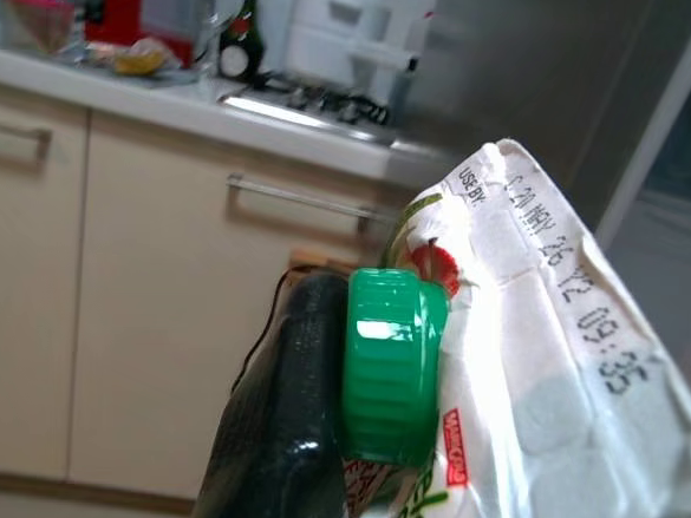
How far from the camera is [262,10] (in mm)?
1024

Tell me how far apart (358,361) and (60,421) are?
0.898 metres

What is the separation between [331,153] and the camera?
609 mm

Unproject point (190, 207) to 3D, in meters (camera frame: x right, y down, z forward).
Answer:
(-0.213, -0.071, 0.649)

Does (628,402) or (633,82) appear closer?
(628,402)

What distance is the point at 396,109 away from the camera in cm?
93.8

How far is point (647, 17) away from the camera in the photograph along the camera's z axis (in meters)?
0.180

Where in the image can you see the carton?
(528, 376)

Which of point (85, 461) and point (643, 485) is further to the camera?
point (85, 461)

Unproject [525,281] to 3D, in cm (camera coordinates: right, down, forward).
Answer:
(2.6, 0.3, 6.8)

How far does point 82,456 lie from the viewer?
815 millimetres

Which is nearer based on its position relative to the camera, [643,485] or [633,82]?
[643,485]

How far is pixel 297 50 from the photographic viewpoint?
0.875 m

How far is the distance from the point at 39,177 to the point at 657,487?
0.735m

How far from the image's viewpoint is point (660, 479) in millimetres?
62

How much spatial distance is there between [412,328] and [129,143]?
2.110 feet

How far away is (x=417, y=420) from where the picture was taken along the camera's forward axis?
6.5 centimetres
